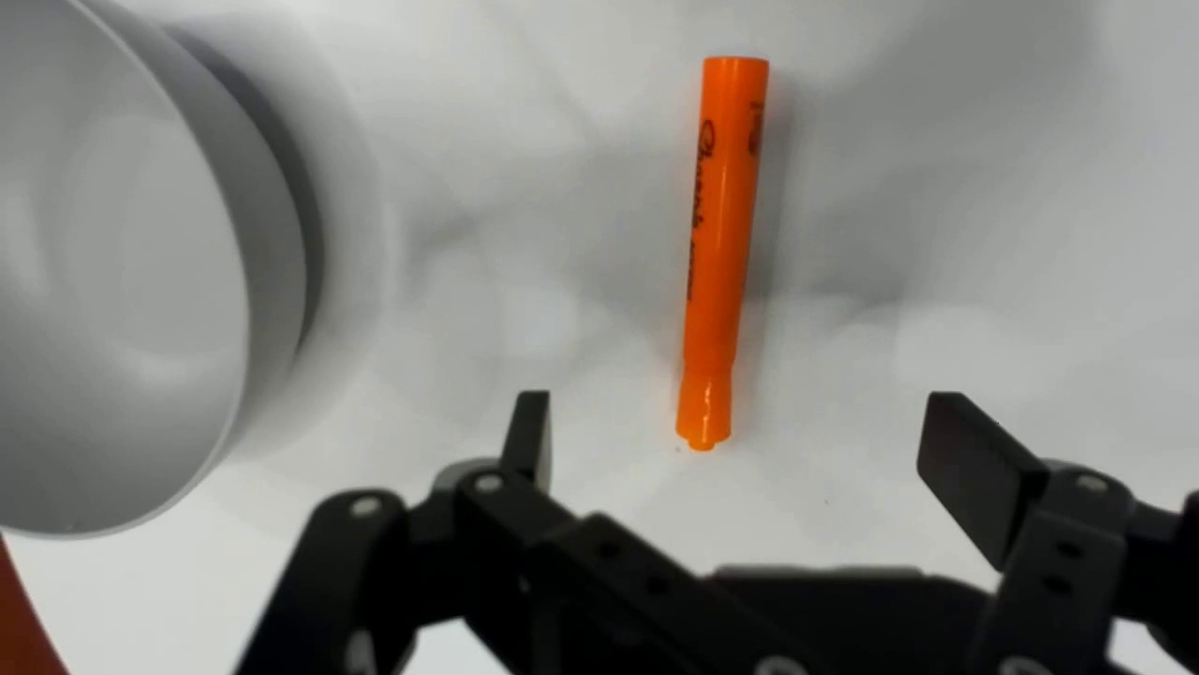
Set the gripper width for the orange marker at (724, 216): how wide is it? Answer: 1.7 cm
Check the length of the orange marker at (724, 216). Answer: 12.0 cm, roughly.
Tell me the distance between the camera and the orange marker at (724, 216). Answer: I'd estimate 19.8 cm.
